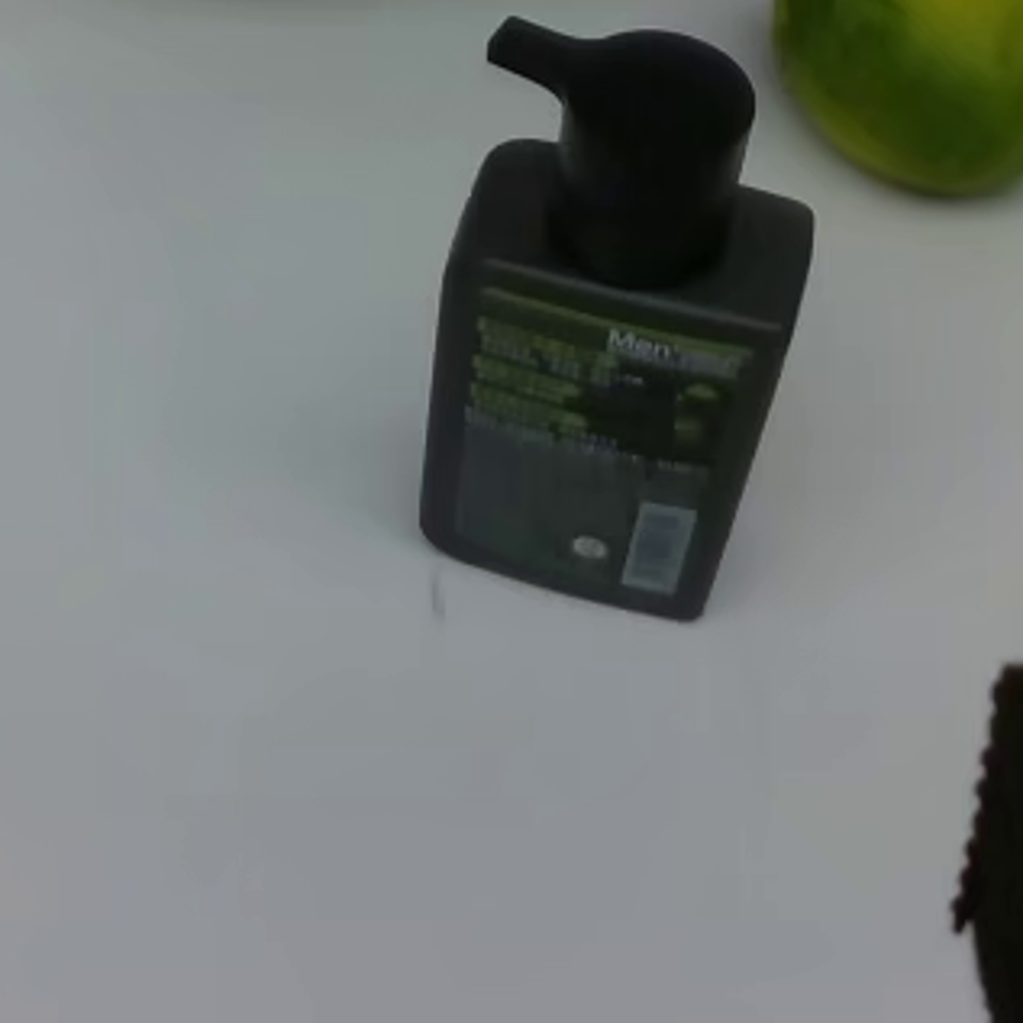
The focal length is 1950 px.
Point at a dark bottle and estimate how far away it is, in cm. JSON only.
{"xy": [621, 279], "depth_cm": 34.6}
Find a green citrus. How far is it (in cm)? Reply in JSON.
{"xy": [934, 40], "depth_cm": 46.1}
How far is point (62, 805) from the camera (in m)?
0.39
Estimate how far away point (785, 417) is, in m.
0.45
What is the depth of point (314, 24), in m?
0.53
